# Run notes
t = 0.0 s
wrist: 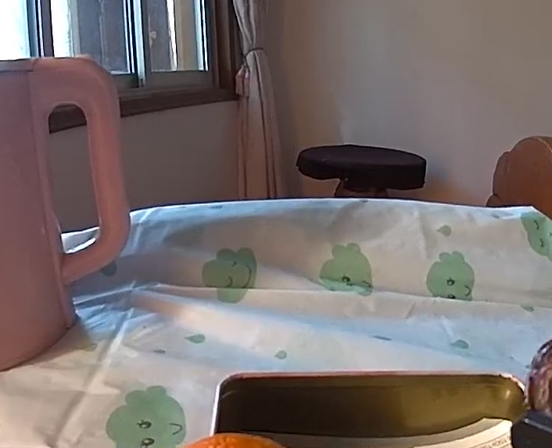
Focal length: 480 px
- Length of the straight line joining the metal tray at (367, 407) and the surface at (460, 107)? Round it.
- 2.4 m
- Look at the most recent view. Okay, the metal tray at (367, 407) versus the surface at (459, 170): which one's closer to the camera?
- the metal tray at (367, 407)
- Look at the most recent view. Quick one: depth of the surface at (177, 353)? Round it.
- Approximately 0.3 m.
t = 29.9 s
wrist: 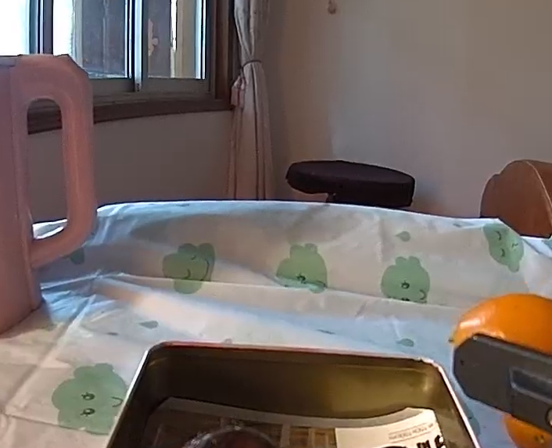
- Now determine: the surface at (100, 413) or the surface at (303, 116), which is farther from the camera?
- The surface at (303, 116) lies farther out.
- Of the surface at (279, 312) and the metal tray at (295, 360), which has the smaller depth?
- The metal tray at (295, 360) is the nearer one.
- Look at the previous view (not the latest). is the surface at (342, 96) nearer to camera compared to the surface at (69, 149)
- No.
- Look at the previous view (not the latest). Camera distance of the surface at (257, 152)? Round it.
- Somewhere near 2.4 m.
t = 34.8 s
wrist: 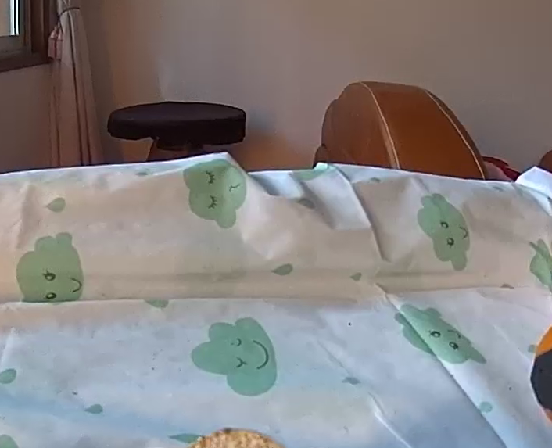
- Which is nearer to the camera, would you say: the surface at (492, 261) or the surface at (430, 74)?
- The surface at (492, 261) is the nearer one.
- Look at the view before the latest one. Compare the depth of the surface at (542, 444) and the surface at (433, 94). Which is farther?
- It's the surface at (433, 94).
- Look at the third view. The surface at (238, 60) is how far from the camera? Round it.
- 2.3 m, roughly.
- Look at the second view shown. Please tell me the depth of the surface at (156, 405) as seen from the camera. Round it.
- Maybe 0.2 m.
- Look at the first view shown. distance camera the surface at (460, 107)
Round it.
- The camera is 2.3 m from the surface at (460, 107).
